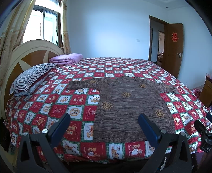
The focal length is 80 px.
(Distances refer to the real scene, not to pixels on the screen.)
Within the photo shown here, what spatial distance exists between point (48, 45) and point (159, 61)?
5.08m

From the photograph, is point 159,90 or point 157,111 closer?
point 157,111

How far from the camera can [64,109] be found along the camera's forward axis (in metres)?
0.39

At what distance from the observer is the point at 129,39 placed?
6.658 feet

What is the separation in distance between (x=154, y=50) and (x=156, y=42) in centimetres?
55.2

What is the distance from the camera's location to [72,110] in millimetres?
380

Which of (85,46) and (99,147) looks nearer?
(99,147)

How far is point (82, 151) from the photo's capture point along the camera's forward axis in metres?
0.23

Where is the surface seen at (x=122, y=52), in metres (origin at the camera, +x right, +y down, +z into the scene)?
(0.592, -1.166, 2.243)

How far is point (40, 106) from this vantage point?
38.3cm

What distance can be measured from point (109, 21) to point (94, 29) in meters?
0.53

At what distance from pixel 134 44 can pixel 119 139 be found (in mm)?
2607

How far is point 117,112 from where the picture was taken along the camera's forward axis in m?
0.36

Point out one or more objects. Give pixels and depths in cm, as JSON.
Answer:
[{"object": "brown sweater", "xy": [127, 106], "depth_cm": 39.3}, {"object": "sleeve", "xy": [81, 85], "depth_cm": 59.3}, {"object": "quilt", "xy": [55, 101], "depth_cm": 43.3}]

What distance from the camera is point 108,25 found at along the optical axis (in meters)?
1.81

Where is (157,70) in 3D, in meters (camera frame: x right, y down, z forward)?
(0.738, -0.277, 0.909)

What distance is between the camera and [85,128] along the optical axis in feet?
1.01

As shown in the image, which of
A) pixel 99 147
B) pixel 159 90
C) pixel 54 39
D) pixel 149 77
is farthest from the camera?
pixel 54 39
